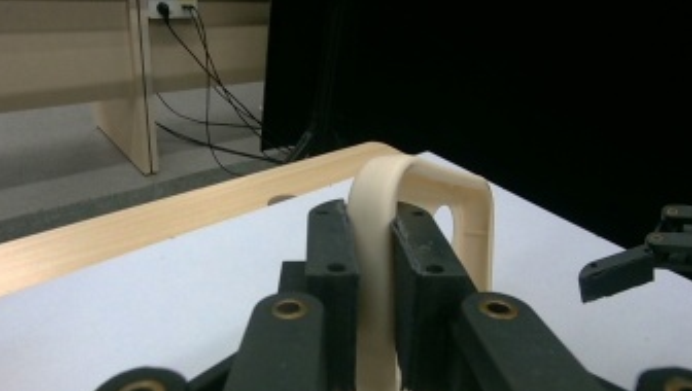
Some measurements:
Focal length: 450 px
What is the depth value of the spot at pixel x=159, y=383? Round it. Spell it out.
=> Six centimetres.
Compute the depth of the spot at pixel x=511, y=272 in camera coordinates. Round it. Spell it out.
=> Forty-four centimetres.
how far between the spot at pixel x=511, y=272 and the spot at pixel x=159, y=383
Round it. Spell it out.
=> Forty-three centimetres.
